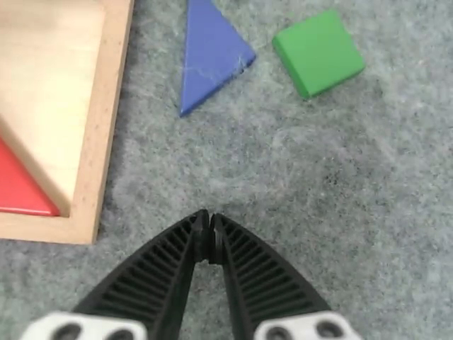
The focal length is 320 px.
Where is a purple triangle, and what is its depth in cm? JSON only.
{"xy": [209, 49], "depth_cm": 15.6}
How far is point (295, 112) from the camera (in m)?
0.17
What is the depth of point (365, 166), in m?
0.17
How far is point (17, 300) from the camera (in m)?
0.13
